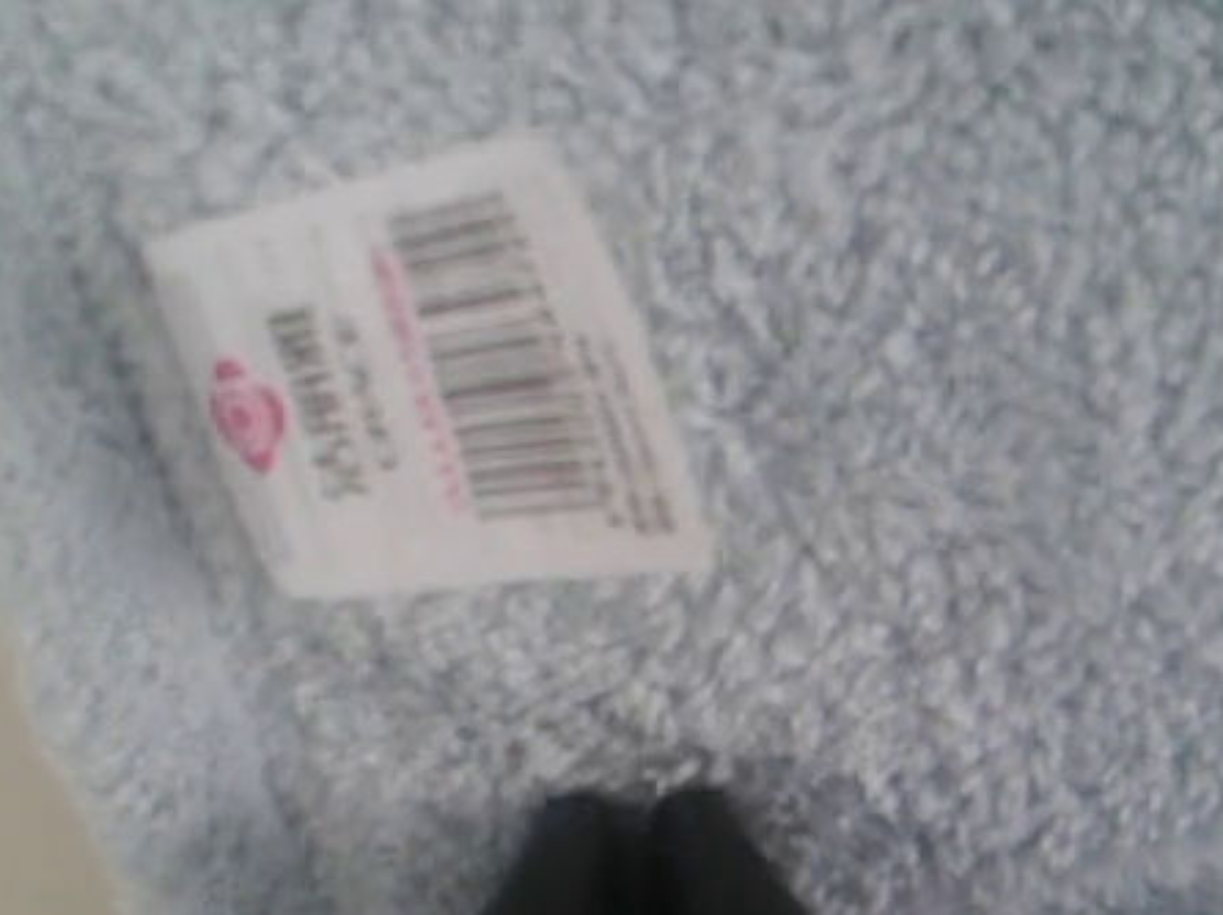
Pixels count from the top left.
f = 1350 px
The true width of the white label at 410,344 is 39 mm.
